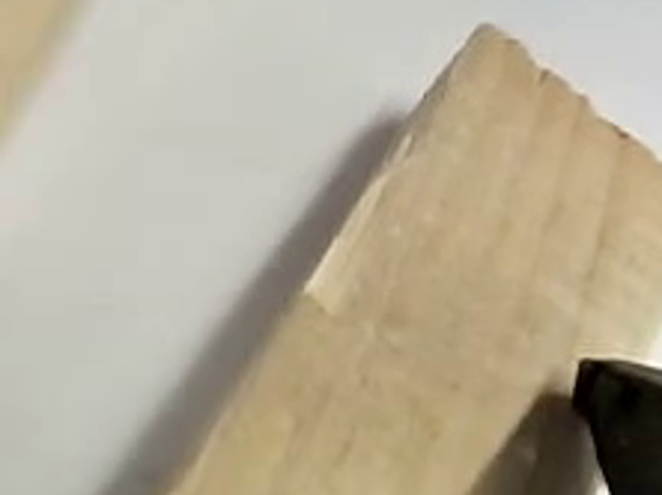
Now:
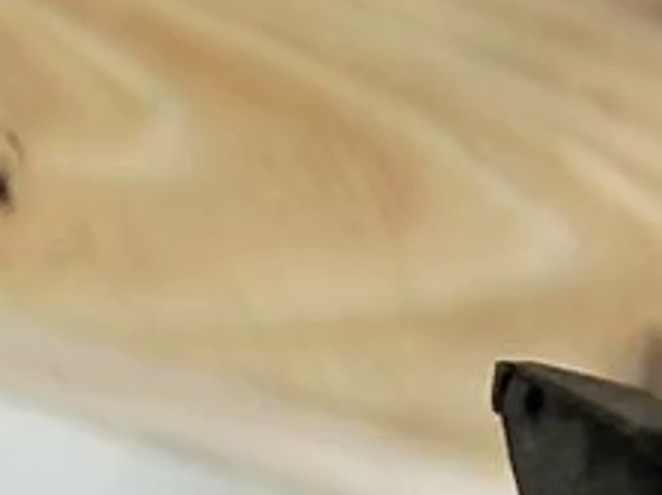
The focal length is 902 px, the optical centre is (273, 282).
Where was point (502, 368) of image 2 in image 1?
on the gripper
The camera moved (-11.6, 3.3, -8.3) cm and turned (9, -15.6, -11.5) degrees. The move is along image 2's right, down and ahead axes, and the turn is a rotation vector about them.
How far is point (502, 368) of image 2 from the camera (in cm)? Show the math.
In image 1: it moves with the camera, so can't triangulate
Depth by eye ≈ 10.2 cm
